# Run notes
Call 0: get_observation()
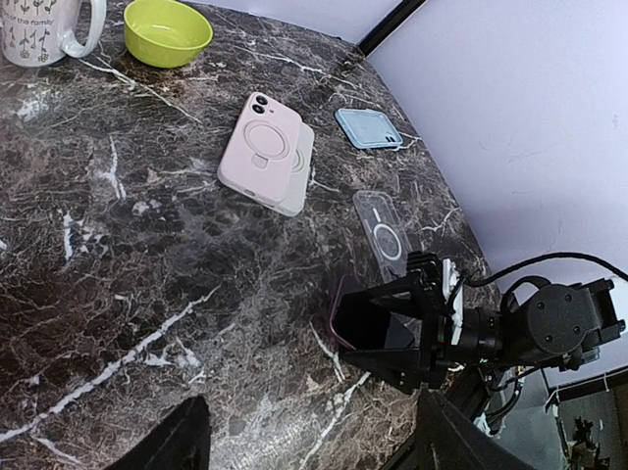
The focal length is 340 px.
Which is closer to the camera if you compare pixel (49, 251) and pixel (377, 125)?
pixel (49, 251)
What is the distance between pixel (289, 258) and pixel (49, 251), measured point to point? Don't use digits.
twenty-three centimetres
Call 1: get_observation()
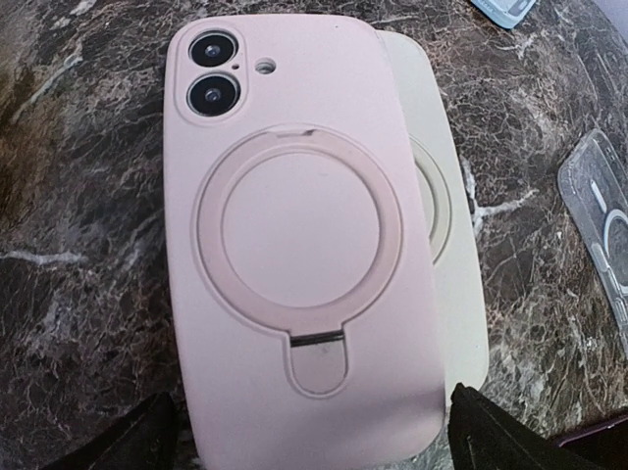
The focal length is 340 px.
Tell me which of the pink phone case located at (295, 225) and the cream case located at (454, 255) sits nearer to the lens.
the pink phone case
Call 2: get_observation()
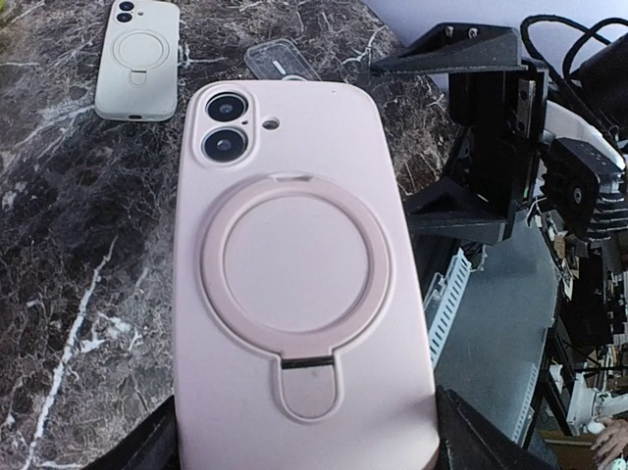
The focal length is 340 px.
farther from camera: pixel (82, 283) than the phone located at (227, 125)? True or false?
true
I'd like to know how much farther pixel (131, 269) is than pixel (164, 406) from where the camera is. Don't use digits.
sixteen centimetres
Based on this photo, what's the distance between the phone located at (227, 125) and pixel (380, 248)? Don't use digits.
seven centimetres
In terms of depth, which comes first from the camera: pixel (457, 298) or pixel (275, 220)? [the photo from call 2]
pixel (275, 220)
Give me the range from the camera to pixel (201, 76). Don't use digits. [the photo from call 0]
thirty-eight centimetres
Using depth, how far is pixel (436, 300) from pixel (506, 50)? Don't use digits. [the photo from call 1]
sixteen centimetres
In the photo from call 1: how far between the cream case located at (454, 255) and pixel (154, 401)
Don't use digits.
eleven centimetres
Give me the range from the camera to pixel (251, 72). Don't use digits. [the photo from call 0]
forty-four centimetres
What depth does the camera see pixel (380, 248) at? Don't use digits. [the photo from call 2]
ten centimetres
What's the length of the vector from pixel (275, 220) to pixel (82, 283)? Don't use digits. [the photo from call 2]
twenty centimetres
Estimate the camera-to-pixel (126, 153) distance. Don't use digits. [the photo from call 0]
twenty-eight centimetres
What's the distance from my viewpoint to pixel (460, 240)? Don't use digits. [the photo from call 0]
sixty centimetres
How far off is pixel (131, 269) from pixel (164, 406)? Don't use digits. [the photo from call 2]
eighteen centimetres
